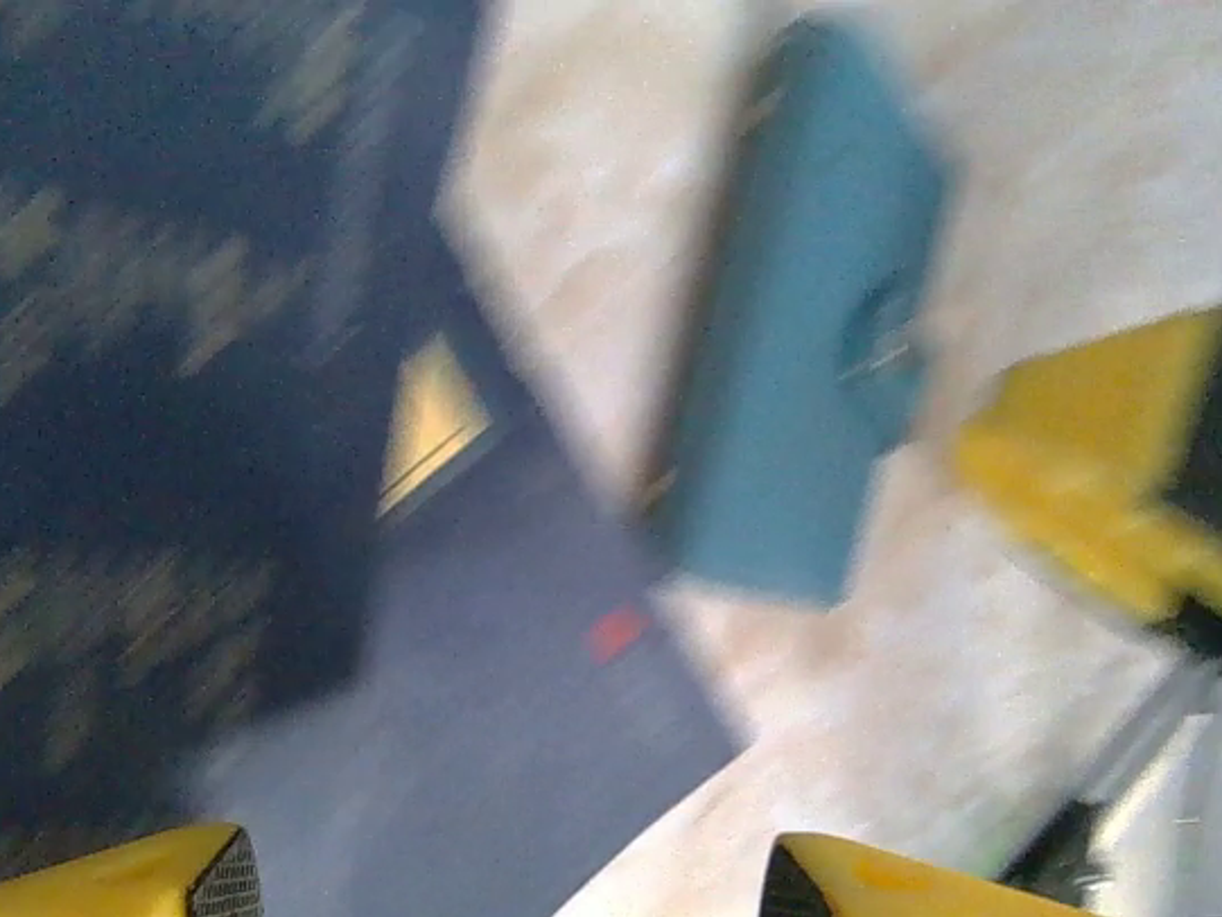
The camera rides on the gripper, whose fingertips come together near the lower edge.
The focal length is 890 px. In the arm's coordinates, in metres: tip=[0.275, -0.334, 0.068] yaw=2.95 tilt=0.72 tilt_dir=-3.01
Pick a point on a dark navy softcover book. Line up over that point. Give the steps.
Dark navy softcover book: pixel (518, 746)
Going straight down, the gripper lands at: (356, 764)
Offset right in the picture ≈ 0.029 m
Offset up in the picture ≈ -0.007 m (measured parallel to the ground, though from here the point appears above the landing spot)
Picture right, in the arm's axes = (cos(yaw), sin(yaw)) = (cos(2.95), sin(2.95)) = (-0.982, 0.190)
Picture up, in the arm's axes = (-sin(yaw), cos(yaw)) = (-0.190, -0.982)
Move = offset right × picture right + offset up × picture up = 0.029 × (-0.982, 0.190) + (-0.007) × (-0.190, -0.982) = (-0.027, 0.012) m
New position = tip + move = (0.275, -0.334) + (-0.027, 0.012) = (0.248, -0.322) m
Distance to move = √((-0.027)² + 0.012²) = 0.030 m
Already lined up (within 0.02 m)? 0.030 ≥ 0.02, so no
